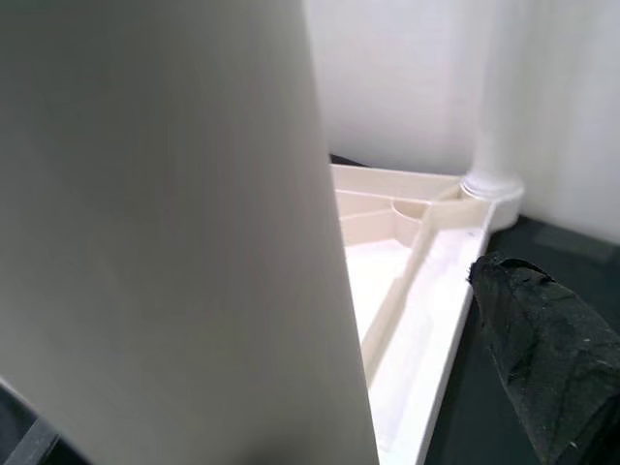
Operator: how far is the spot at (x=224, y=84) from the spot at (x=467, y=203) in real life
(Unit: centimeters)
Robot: 38.8 cm
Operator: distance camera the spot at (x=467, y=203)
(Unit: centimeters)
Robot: 40.8 cm
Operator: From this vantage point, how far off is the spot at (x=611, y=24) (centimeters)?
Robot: 28.4 cm
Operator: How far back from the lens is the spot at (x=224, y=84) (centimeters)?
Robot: 6.3 cm
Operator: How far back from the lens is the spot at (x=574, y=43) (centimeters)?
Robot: 30.1 cm
